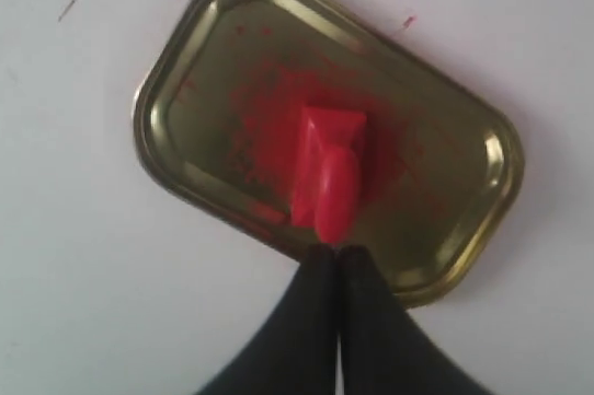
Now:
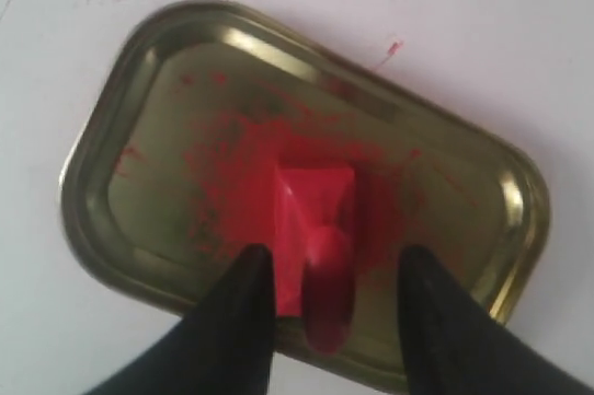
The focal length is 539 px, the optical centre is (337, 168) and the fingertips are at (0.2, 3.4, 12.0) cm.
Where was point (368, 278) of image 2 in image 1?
[368, 210]
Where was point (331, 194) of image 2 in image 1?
[346, 131]
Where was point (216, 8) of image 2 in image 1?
out of view
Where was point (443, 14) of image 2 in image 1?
out of view
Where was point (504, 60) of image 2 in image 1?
[501, 41]
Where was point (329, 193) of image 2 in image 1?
[344, 130]
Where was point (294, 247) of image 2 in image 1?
[313, 167]
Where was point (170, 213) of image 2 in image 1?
[215, 137]
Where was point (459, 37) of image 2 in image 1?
[466, 18]
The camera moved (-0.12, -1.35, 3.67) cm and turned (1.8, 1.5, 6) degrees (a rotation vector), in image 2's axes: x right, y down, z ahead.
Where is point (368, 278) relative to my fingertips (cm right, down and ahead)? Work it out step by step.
Same point in image 1: (368, 210)
Lens distortion: small
Without the rotation = (368, 210) rotated by (-1.8, -1.5, -6) degrees = (359, 224)
Shift in y = 224 - 278 = -54 px
Pixels from centre = 224 - 168 = 56 px
Depth = (focal length * move down - pixels from centre * move ahead) / shift = (539 * (-1.35) - 56 * 3.67) / (-54) = (-727.65 - 205.52) / (-54) = -933.17 / (-54) = 17.3 cm
Right of the camera = (x - centre x) * depth / focal length = (368 - 337) * 17.3 / 539 = 1.0 cm
Down from the camera = (y - centre y) * depth / focal length = (278 - 168) * 17.3 / 539 = 3.5 cm
From the fingertips = (right, down, depth) - fingertips = (1.0, 3.5, 17.3) - (0.2, 3.4, 12.0) = (0.8, 0.1, 5.3) cm
If I closed now, would that point be between the fingertips? no
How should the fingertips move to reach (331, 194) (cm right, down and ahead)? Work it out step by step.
Same point in image 1: (346, 131)
Lens distortion: small
Without the rotation = (346, 131) rotated by (-1.8, -1.5, -6) degrees = (329, 148)
Shift in y = 148 - 194 = -46 px
Pixels from centre = 148 - 168 = -20 px
Depth = (focal length * move down - pixels from centre * move ahead) / shift = (539 * (-1.35) - (-20) * 3.67) / (-46) = (-727.65 - (-73.4)) / (-46) = -654.25 / (-46) = 14.2 cm
Right of the camera = (x - centre x) * depth / focal length = (331 - 337) * 14.2 / 539 = -0.2 cm
Down from the camera = (y - centre y) * depth / focal length = (194 - 168) * 14.2 / 539 = 0.7 cm
From the fingertips = (right, down, depth) - fingertips = (-0.2, 0.7, 14.2) - (0.2, 3.4, 12.0) = (-0.4, -2.7, 2.2) cm
If I closed now, would that point be between the fingertips? no
